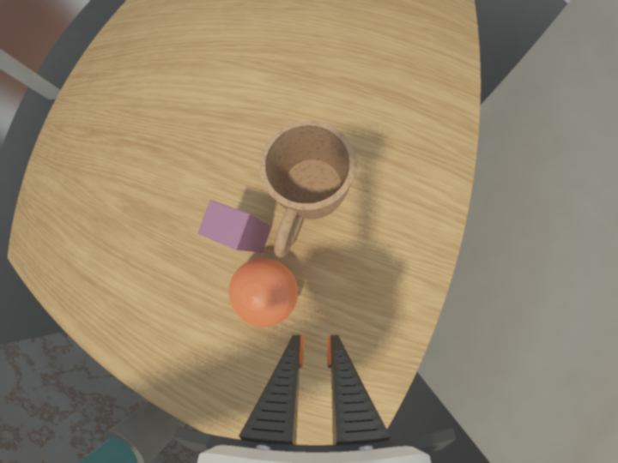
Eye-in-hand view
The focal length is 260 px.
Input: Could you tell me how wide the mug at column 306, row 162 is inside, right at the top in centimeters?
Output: 7.0
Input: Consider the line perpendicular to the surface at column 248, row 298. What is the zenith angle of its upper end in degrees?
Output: 9
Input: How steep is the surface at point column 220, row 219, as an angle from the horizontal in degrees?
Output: 0
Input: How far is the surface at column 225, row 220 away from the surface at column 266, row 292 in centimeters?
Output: 6.8
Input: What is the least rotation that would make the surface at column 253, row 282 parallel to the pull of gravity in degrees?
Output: 67
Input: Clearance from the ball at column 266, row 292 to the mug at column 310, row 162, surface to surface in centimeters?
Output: 0.6
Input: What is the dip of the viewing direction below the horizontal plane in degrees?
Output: 83
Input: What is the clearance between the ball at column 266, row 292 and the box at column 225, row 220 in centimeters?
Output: 0.7
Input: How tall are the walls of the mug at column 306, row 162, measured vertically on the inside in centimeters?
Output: 7.2
